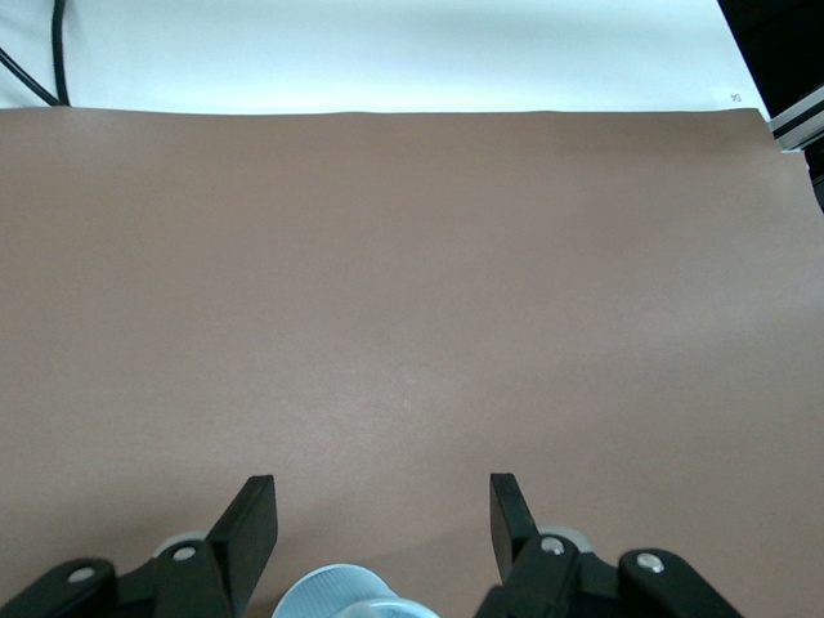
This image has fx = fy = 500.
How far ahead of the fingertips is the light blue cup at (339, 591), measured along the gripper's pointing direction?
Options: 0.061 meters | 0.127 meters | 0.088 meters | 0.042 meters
0.088 meters

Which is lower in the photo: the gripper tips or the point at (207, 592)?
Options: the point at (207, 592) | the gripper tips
the point at (207, 592)

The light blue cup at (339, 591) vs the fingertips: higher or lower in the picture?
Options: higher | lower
lower

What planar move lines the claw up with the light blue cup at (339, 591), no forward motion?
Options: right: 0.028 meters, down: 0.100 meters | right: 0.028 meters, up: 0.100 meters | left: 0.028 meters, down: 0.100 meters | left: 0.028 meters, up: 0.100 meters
left: 0.028 meters, down: 0.100 meters

